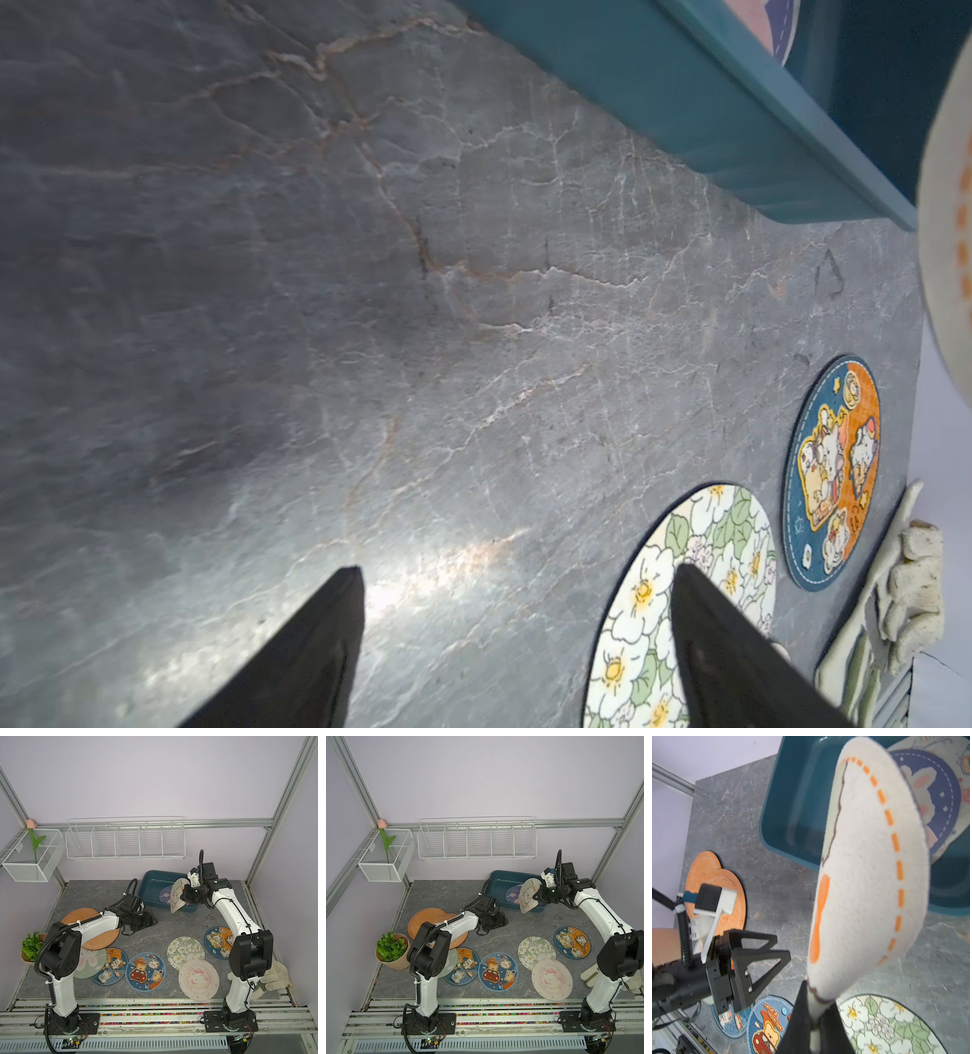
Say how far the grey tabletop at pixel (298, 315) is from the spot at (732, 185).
199 millimeters

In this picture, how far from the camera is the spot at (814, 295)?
274 millimeters

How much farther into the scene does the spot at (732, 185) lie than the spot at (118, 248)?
89 millimeters

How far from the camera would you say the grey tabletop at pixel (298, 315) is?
122 millimeters

